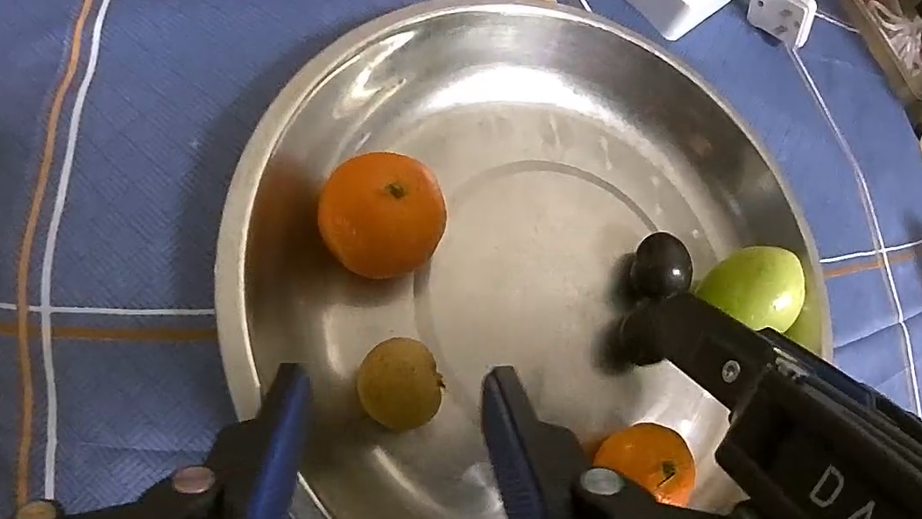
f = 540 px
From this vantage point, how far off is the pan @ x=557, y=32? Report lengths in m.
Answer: Approx. 0.205 metres.
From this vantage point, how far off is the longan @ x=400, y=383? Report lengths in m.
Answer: Approx. 0.146 metres.
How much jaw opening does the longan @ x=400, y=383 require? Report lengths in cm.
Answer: Approx. 2.4 centimetres.
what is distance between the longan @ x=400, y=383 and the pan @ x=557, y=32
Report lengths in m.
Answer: Approx. 0.154 metres.
